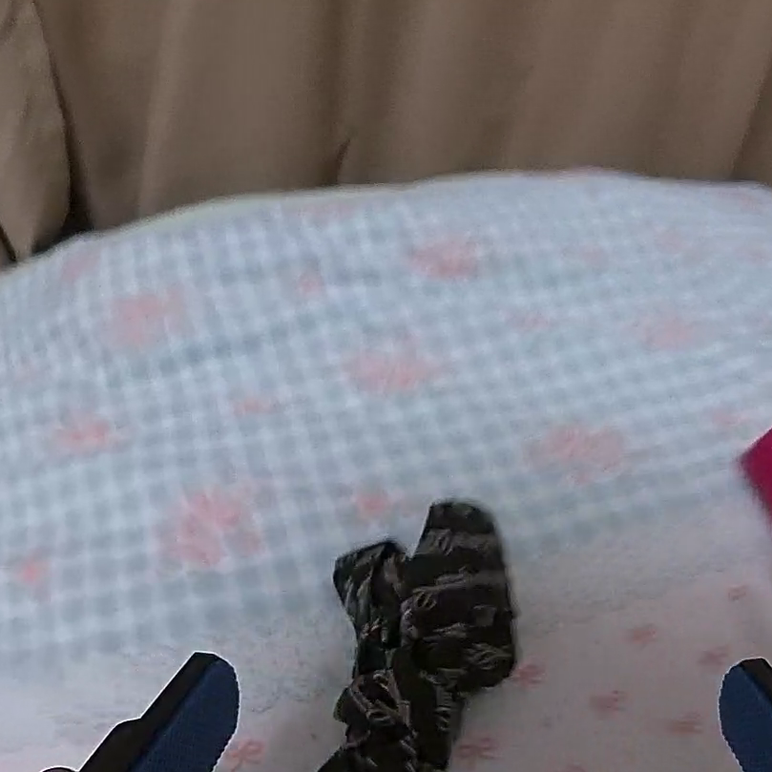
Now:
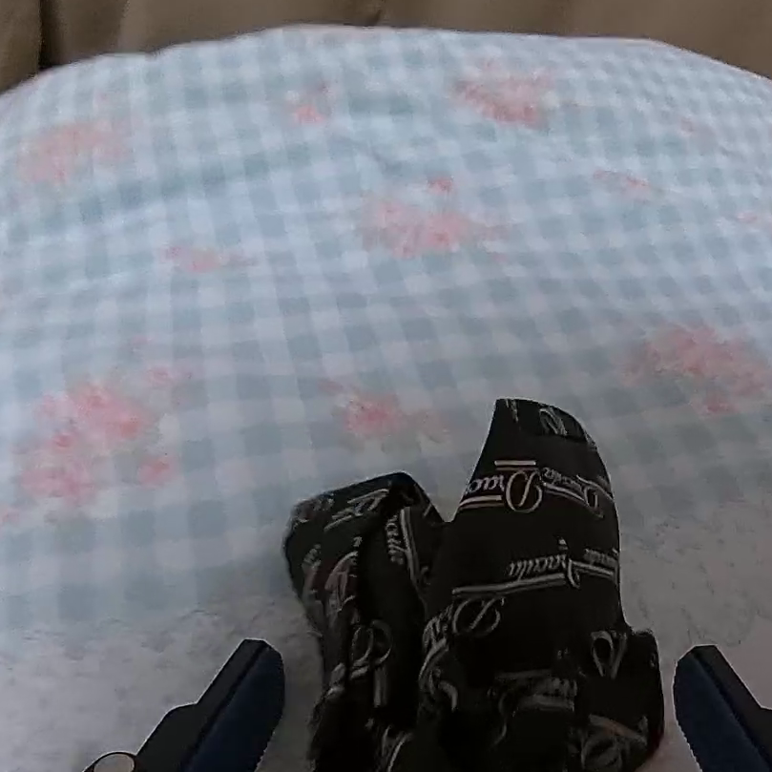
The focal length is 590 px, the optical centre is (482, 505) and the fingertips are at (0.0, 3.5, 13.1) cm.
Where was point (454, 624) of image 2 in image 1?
[414, 605]
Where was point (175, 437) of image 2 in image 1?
[261, 525]
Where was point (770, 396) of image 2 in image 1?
[626, 467]
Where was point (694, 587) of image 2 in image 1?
[556, 592]
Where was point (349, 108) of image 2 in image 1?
[336, 280]
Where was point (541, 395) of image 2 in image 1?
[465, 488]
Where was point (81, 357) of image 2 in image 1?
[193, 476]
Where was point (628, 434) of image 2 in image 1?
[522, 503]
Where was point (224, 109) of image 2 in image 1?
[250, 286]
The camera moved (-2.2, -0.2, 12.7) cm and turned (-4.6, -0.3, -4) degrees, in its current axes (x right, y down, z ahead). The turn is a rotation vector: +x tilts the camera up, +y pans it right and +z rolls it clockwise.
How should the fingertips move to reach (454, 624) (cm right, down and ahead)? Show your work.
In image 1: (414, 605)
Lens distortion: small
Corrected for the turn = (414, 605) rotated by (4.6, 0.3, 4) degrees = (413, 552)
Shift in y = 552 - 624 = -72 px
Pixels from centre = 552 - 505 = 47 px
Depth = (focal length · move down - pixels from centre · move ahead) / shift = (590 · (-0.2) - 47 · 12.7) / (-72) = (-118 - 596.9) / (-72) = -714.9 / (-72) = 9.9 cm
Right of the camera = (x - centre x) · depth / focal length = (454 - 482) · 9.9 / 590 = -0.5 cm
Down from the camera = (y - centre y) · depth / focal length = (624 - 505) · 9.9 / 590 = 2.0 cm
Offset = (right, down, depth) - fingertips = (-0.5, 2.0, 9.9) - (0.0, 3.5, 13.1) = (-0.5, -1.5, -3.2) cm
Between the fingers? no
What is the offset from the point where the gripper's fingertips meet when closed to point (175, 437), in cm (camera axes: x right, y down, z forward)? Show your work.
In image 1: (261, 525)
Lens distortion: too large to triangulate
Estimated depth ≈ 14.2 cm
Right of the camera ≈ -8.3 cm
Down from the camera ≈ -1.8 cm
Offset = (right, down, depth) - fingertips = (-8.3, -1.8, 14.2) - (0.0, 3.5, 13.1) = (-8.3, -5.3, 1.1) cm
Between the fingers? no
